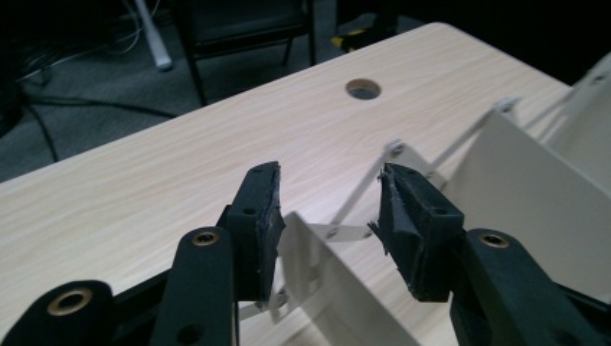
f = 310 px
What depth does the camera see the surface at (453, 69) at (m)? 0.469
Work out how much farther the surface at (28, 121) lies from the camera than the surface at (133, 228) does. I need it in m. 1.005
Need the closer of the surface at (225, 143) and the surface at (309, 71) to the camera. surface at (225, 143)
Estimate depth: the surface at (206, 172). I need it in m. 0.345
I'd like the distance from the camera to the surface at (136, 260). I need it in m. 0.281
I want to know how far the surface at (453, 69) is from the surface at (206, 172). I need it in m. 0.386
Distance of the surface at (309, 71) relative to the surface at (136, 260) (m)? 0.335
